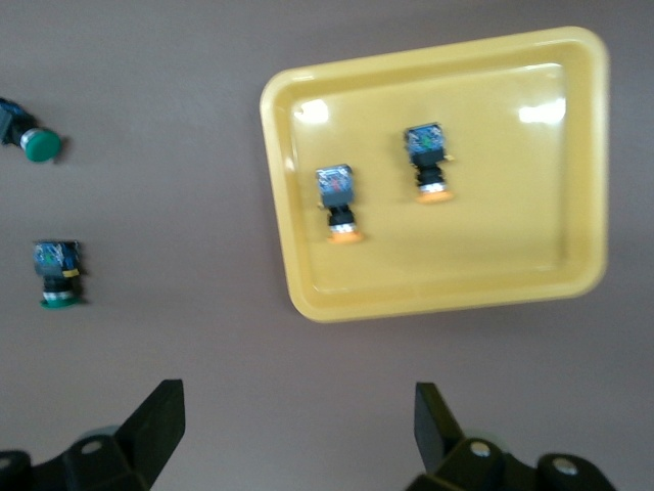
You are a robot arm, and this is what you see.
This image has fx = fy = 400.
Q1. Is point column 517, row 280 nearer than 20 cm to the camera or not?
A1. No

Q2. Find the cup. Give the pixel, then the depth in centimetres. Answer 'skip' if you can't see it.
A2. skip

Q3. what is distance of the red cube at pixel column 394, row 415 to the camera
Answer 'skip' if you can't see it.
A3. skip

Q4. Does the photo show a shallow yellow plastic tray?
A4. Yes

